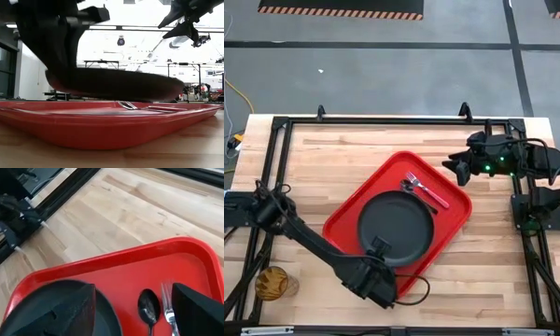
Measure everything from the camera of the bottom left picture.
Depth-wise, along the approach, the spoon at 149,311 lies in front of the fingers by 19.5 cm.
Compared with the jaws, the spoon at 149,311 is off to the right.
